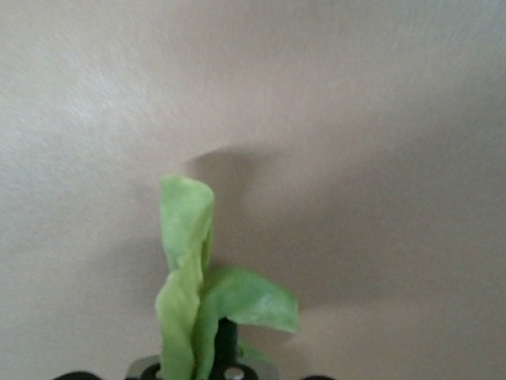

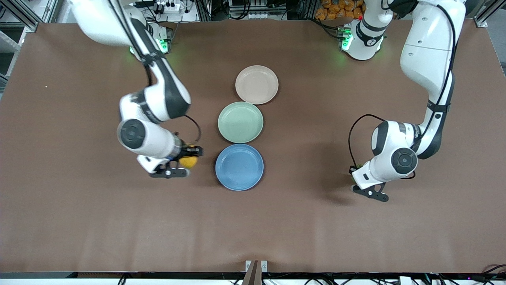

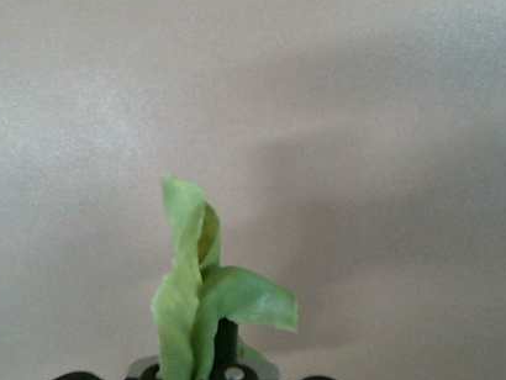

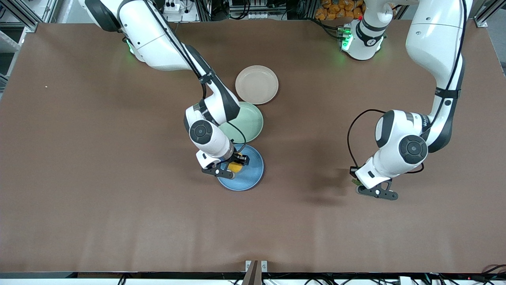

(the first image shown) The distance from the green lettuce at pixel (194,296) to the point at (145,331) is 7.1 cm.
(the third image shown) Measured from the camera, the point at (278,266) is 24.7 cm away.
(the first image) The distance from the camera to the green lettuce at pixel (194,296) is 12.4 cm.
